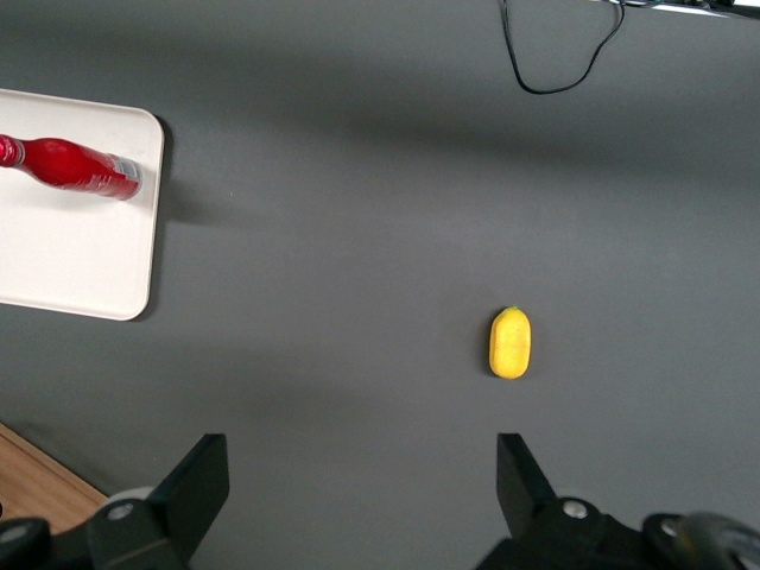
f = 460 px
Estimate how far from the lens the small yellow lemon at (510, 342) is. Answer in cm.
53.7 cm
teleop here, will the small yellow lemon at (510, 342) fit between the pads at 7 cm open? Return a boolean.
True
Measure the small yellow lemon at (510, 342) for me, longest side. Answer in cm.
8.7 cm
